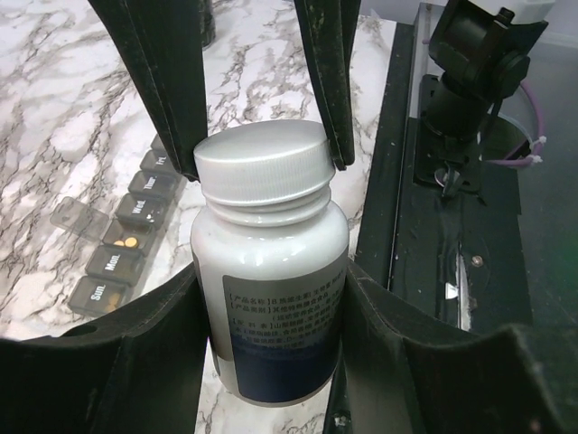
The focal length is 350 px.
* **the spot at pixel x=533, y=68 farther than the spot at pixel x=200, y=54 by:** 16.3 inches.
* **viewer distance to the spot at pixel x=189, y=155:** 3.7 inches.
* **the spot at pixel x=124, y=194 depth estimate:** 13.9 inches.
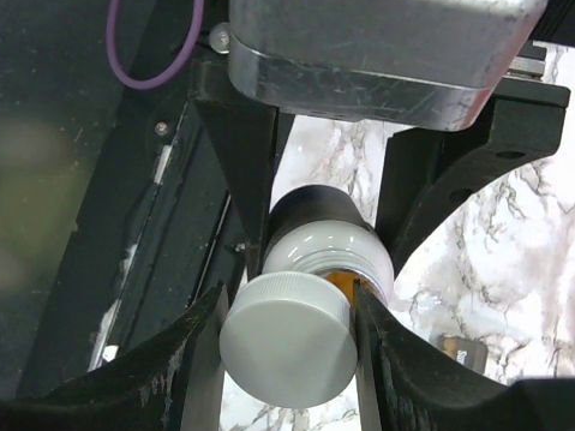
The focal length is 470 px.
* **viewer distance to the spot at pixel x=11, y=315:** 16.7 inches.
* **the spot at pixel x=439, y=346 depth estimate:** 14.7 inches.
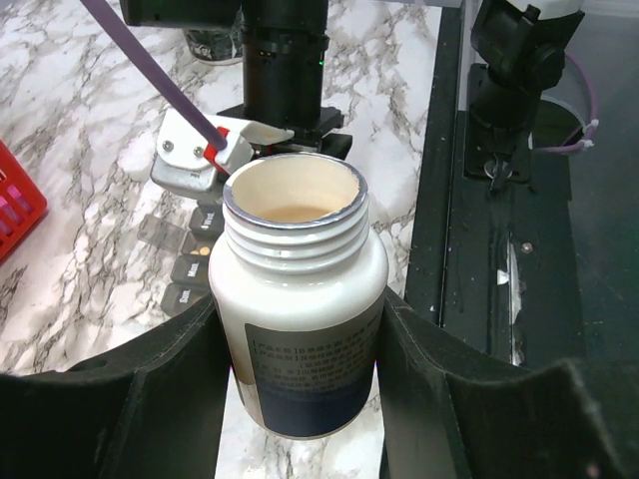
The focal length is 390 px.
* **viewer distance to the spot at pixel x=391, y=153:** 18.0 inches.
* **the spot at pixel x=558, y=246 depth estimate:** 15.2 inches.
